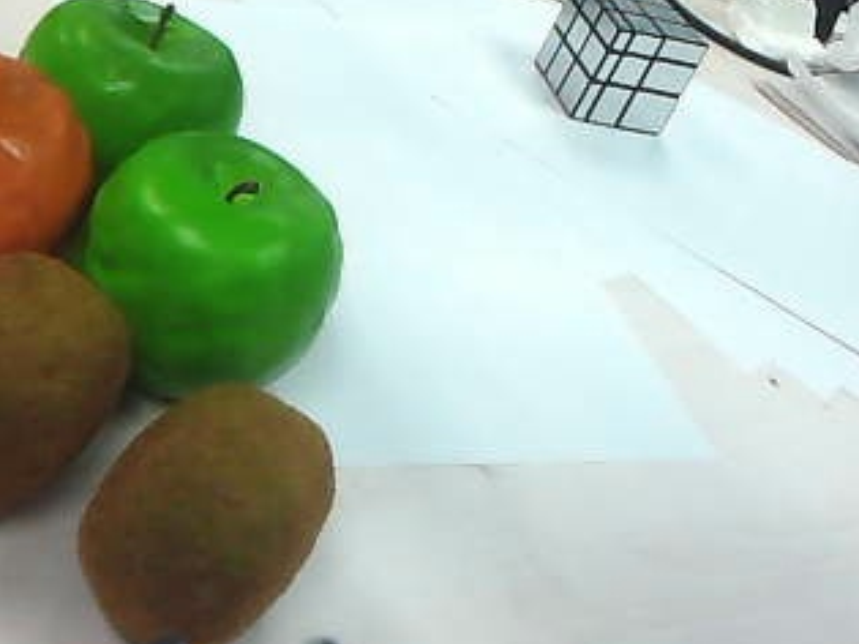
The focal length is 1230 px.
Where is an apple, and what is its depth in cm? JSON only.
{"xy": [214, 244], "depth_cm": 34.3}
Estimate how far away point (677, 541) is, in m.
0.41
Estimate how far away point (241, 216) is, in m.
0.35
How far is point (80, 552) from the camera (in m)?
0.30
